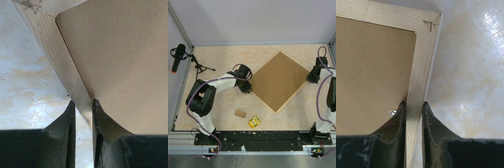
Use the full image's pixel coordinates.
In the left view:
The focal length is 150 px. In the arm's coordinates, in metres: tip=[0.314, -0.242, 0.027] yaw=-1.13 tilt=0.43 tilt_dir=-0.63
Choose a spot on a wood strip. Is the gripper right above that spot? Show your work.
Wood strip: pixel (60, 52)
Going straight down, the gripper lands at: (82, 99)
Error right in the image ≈ -0.016 m
Error up in the image ≈ 0.054 m
Image right, in the arm's axes = (cos(yaw), sin(yaw)) = (cos(-1.13), sin(-1.13)) = (0.427, -0.904)
Image up, in the arm's axes = (-sin(yaw), cos(yaw)) = (0.904, 0.427)
Move = error right × image right + error up × image up = -0.016 × (0.427, -0.904) + 0.054 × (0.904, 0.427) = (0.042, 0.038) m
Goal = tip + move = (0.314, -0.242) + (0.042, 0.038) = (0.356, -0.204) m
Distance to move = √(0.042² + 0.038²) = 0.057 m
Lined up (within 0.02 m)? 0.057 ≥ 0.02, so no
